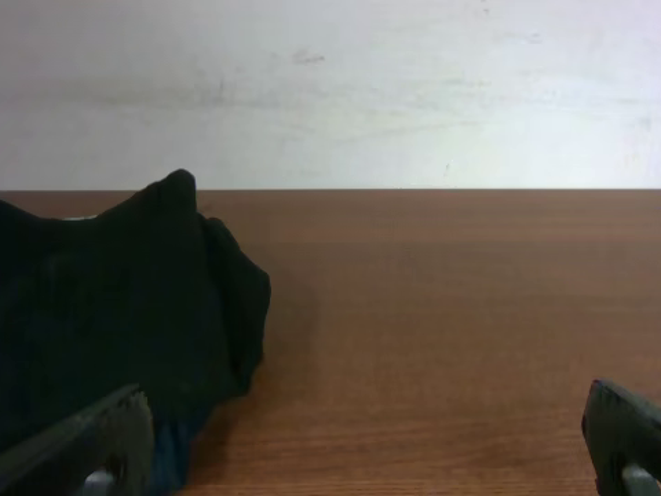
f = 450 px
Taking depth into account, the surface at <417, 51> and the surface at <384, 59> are 0.041 m apart.
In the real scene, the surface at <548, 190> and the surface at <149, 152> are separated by 0.549 m, point to point.
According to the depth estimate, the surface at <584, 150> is 0.585 m from the camera.
